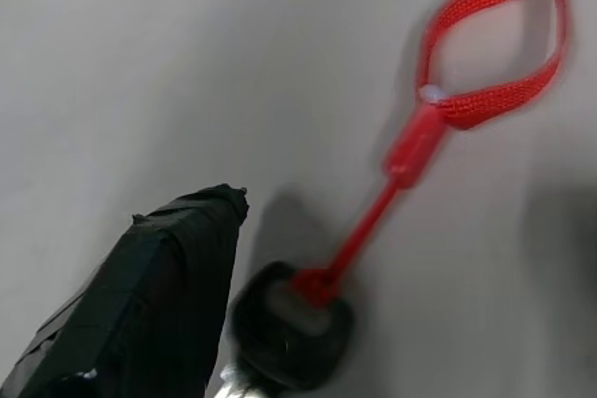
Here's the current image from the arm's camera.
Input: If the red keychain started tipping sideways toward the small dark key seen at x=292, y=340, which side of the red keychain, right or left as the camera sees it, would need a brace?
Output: left
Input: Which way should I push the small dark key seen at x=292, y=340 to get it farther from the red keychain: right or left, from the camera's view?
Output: left
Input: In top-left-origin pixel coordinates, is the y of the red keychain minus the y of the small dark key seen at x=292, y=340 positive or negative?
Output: negative
